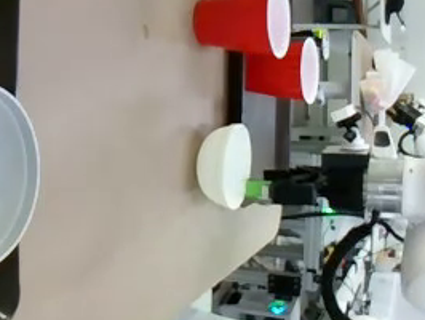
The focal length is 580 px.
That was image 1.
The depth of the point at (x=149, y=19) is 62.5 cm.
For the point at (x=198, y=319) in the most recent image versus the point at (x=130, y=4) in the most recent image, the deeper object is the point at (x=198, y=319) in the most recent image.
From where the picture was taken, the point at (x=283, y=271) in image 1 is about 306.7 cm away.
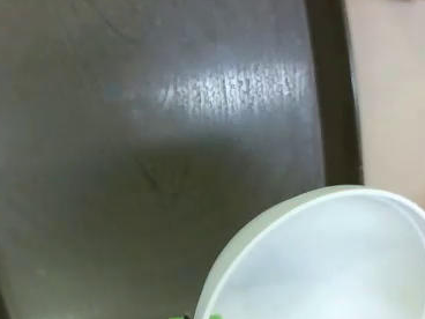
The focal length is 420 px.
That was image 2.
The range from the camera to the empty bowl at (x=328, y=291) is 15.1 cm.
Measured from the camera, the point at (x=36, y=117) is 25.6 cm away.
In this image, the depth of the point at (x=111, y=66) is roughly 25.8 cm.
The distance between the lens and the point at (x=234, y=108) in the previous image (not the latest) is 86.0 cm.
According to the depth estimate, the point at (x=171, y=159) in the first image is 69.8 cm from the camera.
